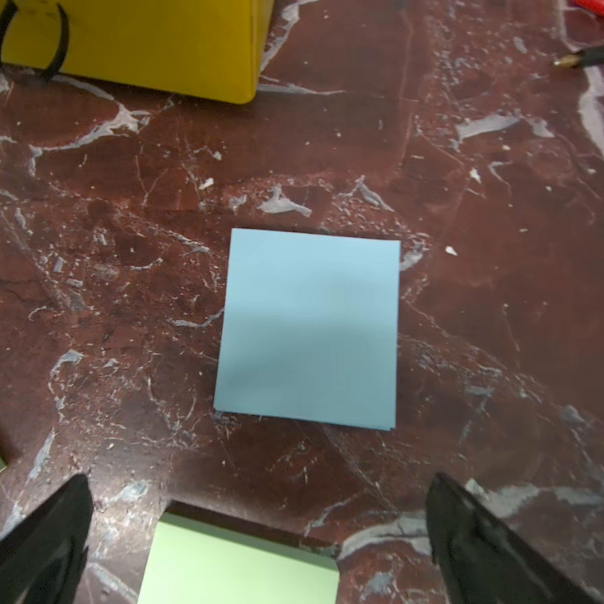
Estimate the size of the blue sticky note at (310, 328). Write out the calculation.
Real size ≈ 7.8 cm
Edge pixels: (223, 321), (396, 335)
Size in the image = √((396 − 223)² + (335 − 321)²) = 174 px
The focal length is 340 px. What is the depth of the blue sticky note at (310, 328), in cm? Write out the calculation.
Distance = focal length × real size ÷ size in the image = 340 × 7.8 ÷ 174 = 15.2 cm
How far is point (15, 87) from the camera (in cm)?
18.2
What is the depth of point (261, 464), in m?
0.152
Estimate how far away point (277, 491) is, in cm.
15.1
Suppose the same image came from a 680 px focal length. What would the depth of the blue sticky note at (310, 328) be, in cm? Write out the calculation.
Distance = focal length × real size ÷ size in the image = 680 × 7.8 ÷ 174 = 30.5 cm
